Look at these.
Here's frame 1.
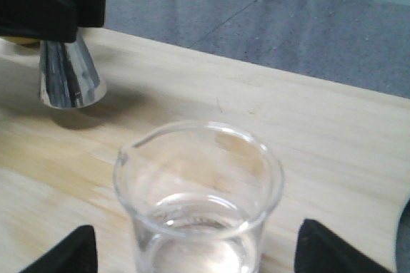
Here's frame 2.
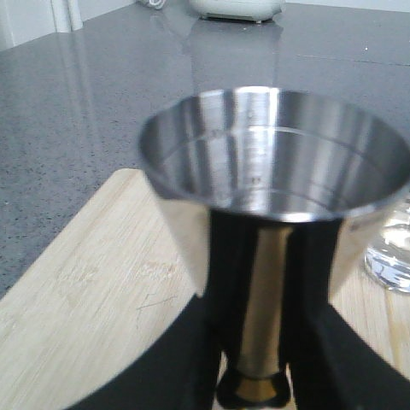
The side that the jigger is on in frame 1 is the left.
